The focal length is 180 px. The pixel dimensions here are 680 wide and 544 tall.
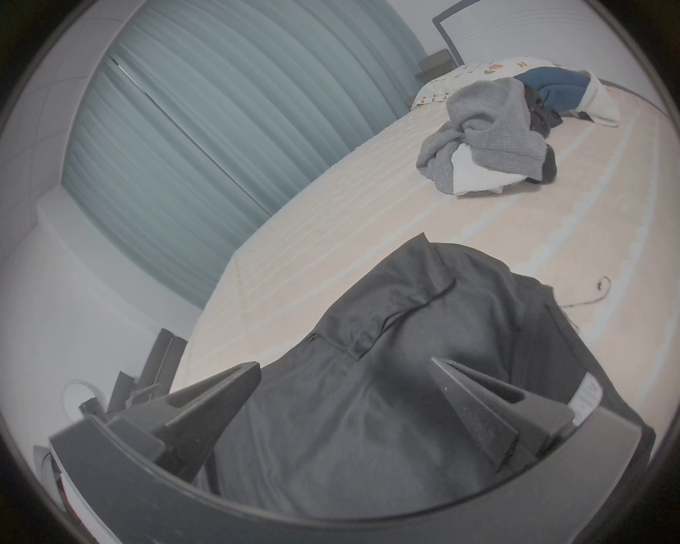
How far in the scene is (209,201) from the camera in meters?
1.23

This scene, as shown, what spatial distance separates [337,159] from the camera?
118.1 centimetres

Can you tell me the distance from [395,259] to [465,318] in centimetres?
8.0

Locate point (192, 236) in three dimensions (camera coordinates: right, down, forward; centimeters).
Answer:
(-136.6, -33.5, 139.7)

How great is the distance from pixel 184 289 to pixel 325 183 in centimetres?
216.5

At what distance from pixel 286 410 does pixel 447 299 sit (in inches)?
8.08

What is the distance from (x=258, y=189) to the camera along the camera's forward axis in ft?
4.08

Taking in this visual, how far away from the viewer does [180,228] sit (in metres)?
1.33

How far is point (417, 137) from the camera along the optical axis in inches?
17.49

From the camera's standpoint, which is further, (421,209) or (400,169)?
(400,169)

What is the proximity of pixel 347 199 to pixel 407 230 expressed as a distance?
0.25 metres

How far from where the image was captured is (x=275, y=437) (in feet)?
0.51

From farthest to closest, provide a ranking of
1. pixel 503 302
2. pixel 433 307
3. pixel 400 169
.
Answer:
1. pixel 400 169
2. pixel 433 307
3. pixel 503 302

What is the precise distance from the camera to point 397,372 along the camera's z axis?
136 millimetres

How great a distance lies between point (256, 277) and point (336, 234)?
30.9 cm

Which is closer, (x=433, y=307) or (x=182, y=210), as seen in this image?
(x=433, y=307)

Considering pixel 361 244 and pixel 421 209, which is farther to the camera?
pixel 361 244

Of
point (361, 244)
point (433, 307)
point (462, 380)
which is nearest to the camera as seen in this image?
point (462, 380)

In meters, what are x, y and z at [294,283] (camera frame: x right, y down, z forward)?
(-0.085, 0.021, 0.341)

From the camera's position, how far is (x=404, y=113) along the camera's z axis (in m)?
1.03

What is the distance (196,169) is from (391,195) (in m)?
1.53

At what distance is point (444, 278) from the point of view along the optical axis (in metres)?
0.14

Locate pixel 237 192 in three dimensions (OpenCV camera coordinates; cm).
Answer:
(-78.6, -61.6, 123.0)
